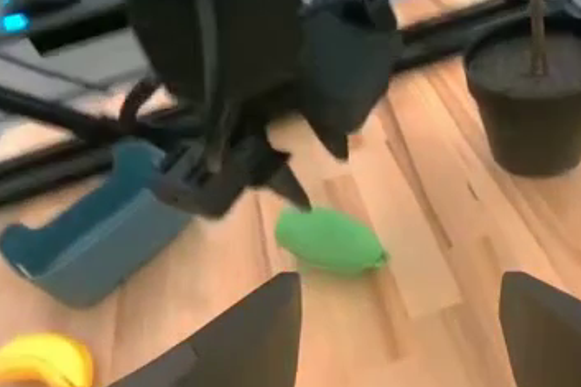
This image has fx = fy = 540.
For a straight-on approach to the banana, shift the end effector 244 millimeters to the left and 195 millimeters down.
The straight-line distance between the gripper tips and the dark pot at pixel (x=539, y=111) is 316 millimeters.
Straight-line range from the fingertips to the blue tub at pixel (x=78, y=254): 393 millimeters.
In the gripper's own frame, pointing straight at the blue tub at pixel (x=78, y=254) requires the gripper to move down.
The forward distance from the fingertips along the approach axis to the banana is 232 millimeters.
